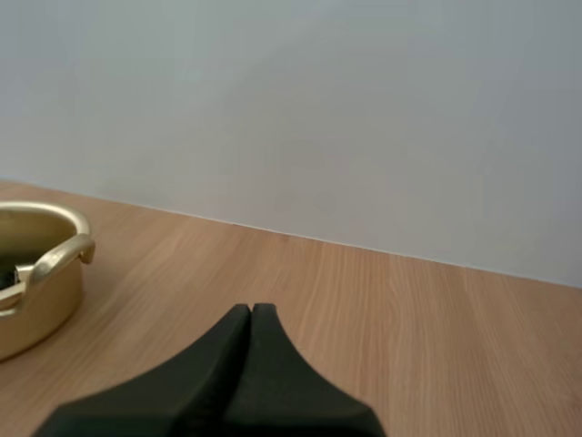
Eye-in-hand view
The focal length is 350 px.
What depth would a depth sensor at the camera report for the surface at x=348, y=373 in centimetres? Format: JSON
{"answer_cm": 27.9}
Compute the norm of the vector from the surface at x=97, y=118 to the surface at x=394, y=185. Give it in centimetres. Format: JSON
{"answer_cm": 37.7}
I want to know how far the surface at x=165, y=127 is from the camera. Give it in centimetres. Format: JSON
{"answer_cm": 42.8}
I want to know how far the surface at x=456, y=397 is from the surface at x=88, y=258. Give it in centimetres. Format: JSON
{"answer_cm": 30.4}
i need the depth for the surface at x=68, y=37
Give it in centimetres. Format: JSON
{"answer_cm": 40.2}
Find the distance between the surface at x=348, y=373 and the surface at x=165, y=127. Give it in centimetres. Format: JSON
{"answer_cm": 34.3}
